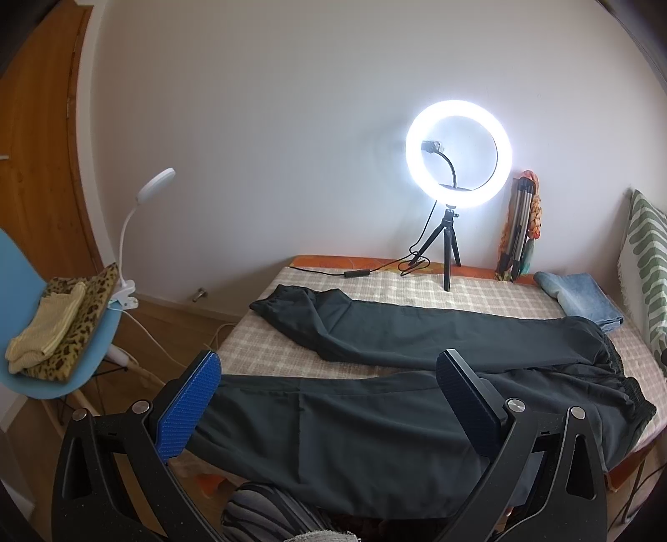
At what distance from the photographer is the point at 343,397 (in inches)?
13.35

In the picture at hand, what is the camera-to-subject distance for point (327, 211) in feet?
2.332

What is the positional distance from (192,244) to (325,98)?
2.326 feet

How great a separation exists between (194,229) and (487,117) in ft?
3.139

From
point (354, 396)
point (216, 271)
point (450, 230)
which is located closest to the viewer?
point (354, 396)

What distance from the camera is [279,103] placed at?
22.43 inches

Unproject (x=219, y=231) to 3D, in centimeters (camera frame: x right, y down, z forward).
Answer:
(-38.5, -15.4, 83.2)

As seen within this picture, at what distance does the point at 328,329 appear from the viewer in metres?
0.456

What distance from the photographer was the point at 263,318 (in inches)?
20.66

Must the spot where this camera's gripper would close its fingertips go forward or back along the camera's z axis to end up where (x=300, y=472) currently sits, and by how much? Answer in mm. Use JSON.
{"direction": "forward", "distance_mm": 101}

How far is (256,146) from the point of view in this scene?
64.8cm

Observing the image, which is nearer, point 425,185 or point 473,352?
point 473,352

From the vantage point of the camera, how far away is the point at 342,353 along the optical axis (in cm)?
40.3

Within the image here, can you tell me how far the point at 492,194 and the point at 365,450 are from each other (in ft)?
1.840

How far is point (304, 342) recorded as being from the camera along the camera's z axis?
0.443m

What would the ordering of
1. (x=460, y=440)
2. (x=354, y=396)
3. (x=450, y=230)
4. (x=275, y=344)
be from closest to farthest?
(x=460, y=440) → (x=354, y=396) → (x=275, y=344) → (x=450, y=230)

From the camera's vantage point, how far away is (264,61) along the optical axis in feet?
1.662

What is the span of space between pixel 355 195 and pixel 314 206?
120 mm

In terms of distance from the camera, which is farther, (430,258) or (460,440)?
(430,258)

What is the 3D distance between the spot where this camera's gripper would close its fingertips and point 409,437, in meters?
0.238

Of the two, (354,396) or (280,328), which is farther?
(280,328)

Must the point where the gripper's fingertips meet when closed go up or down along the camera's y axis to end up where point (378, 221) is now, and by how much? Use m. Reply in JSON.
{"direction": "up", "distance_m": 0.185}

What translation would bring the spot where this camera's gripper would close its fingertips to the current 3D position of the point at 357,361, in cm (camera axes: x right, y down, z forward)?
(4.6, 10.2, 26.5)

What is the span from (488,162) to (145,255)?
139.7 cm

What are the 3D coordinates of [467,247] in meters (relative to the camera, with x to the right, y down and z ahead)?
(0.402, -0.081, 0.668)

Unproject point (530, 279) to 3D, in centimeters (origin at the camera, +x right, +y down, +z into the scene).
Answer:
(61.9, 1.0, 61.7)

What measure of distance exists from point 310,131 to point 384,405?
0.637 meters
